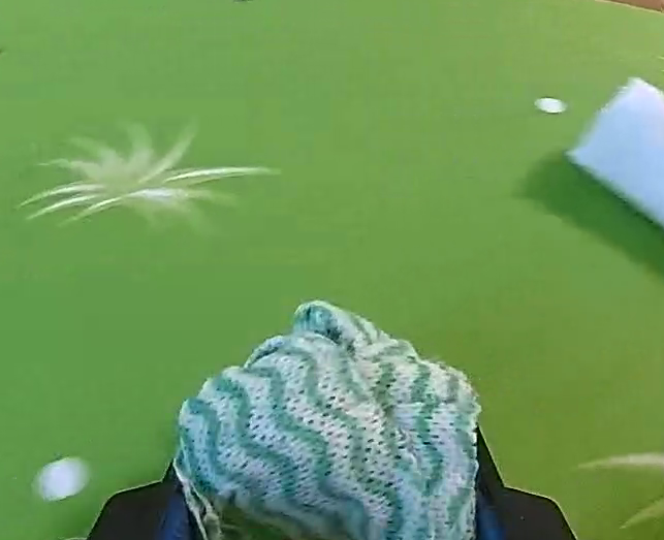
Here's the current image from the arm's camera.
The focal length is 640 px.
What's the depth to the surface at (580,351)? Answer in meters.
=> Estimated at 0.15 m.
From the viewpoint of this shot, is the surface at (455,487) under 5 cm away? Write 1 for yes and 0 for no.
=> 0
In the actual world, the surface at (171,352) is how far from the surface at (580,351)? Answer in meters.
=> 0.10 m or so.
